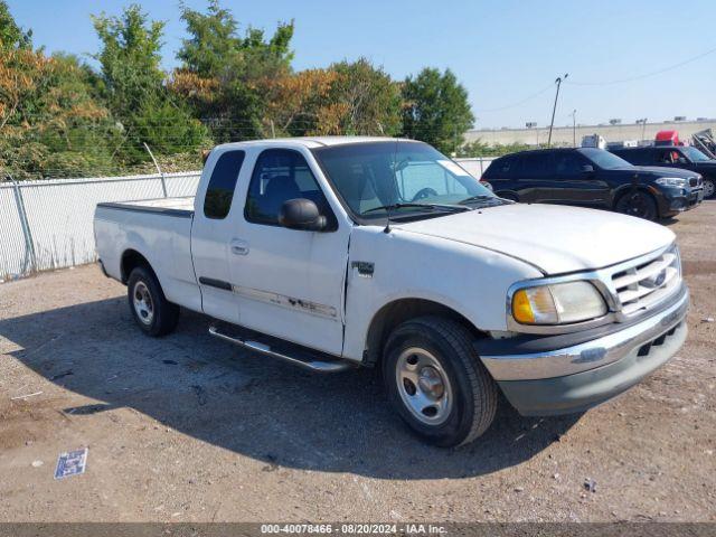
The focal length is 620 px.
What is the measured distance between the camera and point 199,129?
2072 centimetres

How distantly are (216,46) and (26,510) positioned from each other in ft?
82.7

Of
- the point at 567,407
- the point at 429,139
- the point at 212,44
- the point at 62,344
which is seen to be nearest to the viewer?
the point at 567,407

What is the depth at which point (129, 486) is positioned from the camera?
383 centimetres

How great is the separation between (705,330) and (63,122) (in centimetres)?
1644

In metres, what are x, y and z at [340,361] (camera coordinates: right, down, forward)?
(-0.12, 0.67, 4.46)

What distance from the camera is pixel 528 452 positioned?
390cm

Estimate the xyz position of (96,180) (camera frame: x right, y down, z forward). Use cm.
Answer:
(-495, -166, 1182)

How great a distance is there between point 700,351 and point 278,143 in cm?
397

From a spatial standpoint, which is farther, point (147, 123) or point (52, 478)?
point (147, 123)

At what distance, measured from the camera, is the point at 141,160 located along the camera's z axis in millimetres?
18156

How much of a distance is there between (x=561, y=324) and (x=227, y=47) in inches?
1010

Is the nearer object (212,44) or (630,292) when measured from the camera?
(630,292)

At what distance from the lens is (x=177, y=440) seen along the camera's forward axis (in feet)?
14.4

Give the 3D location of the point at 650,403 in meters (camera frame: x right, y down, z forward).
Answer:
(2.07, 0.95, 4.41)

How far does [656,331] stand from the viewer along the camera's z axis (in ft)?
12.1

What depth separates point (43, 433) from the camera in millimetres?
4625

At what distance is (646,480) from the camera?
11.5ft

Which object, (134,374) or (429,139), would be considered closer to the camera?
(134,374)

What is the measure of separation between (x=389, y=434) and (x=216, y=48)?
2499 centimetres

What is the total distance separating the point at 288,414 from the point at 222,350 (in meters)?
1.80

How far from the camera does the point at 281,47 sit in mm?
29797

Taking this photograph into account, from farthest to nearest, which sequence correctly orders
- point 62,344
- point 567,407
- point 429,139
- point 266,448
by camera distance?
point 429,139 → point 62,344 → point 266,448 → point 567,407
